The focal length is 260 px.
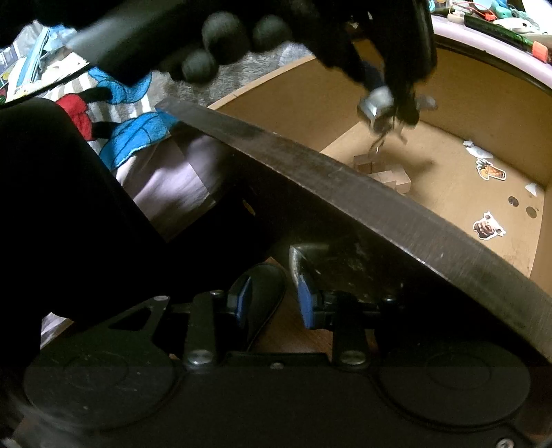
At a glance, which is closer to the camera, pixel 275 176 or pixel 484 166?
pixel 275 176

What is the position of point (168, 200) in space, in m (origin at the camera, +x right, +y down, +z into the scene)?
(-0.157, -0.035, 0.343)

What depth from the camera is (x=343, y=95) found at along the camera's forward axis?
0.34 meters

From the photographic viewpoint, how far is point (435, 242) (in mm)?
64

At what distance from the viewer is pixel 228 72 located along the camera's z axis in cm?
31.3

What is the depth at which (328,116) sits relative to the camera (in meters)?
0.34

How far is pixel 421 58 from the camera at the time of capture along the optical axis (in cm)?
10.1

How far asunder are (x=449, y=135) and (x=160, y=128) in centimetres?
43.1

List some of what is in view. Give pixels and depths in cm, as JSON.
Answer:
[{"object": "drawer", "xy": [483, 114], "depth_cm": 25.7}]

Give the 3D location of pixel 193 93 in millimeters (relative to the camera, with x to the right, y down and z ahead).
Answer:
(-114, -177, 300)

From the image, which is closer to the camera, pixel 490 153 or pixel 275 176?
pixel 275 176

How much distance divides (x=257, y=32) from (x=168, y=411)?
0.456 feet

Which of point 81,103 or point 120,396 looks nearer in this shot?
point 120,396

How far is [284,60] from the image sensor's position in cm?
35.3

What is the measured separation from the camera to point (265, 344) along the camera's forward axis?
1.530ft

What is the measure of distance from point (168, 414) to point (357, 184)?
0.09 m

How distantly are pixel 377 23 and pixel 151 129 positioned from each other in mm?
277

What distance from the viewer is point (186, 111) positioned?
0.17 m
